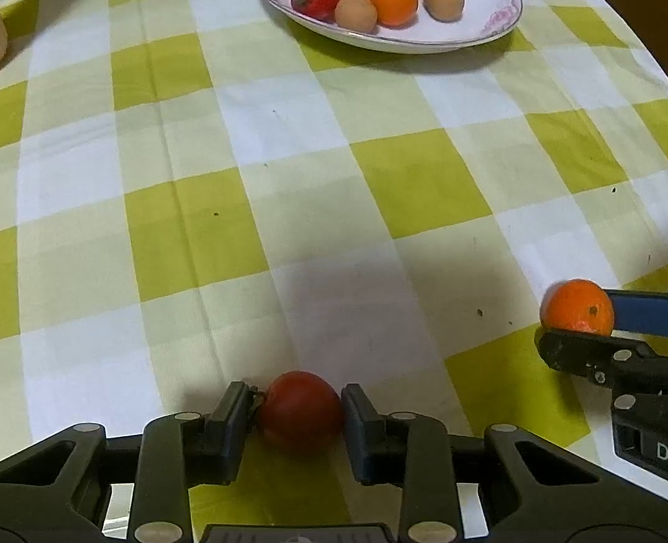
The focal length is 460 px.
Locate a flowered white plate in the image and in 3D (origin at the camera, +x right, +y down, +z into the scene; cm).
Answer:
(497, 24), at (10.4, -15.4, 24.8)

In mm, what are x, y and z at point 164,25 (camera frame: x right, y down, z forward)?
(-105, -158, 253)

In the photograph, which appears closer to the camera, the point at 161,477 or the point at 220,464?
the point at 161,477

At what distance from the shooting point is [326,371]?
6.94 inches

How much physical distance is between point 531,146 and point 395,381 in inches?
6.25

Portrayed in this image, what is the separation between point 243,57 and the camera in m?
0.246

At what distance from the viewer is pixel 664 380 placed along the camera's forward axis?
4.57 inches

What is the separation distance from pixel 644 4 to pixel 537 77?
646 millimetres

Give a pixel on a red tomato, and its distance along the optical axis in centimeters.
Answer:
(302, 410), 14.2 centimeters

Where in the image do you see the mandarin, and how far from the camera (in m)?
(579,308), 0.176 m

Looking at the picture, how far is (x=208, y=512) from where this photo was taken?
14.5 cm

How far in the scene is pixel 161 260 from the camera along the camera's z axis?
18.7 cm

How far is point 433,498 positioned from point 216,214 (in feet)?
0.524

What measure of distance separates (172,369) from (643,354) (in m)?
0.172

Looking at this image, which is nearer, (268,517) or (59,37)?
(268,517)

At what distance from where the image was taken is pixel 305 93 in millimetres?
238

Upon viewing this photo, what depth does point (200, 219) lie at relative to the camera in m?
0.198

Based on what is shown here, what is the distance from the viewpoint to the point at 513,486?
0.072 metres

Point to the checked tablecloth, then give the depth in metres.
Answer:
(238, 148), 0.217 metres

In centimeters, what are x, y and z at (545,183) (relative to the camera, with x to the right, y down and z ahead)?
(11.6, -4.8, 23.2)

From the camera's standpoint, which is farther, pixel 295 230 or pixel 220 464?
pixel 295 230
